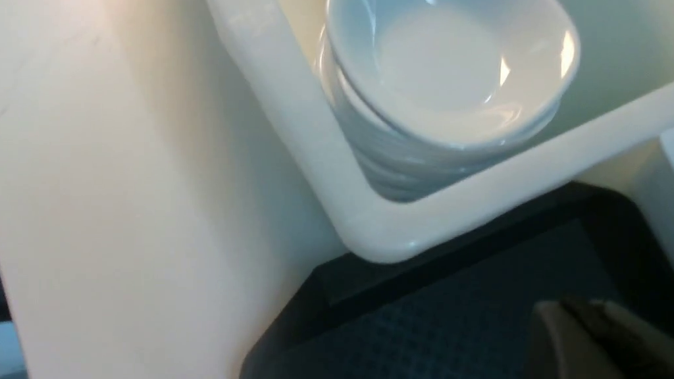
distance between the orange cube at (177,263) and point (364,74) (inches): not in view
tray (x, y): (485,312)
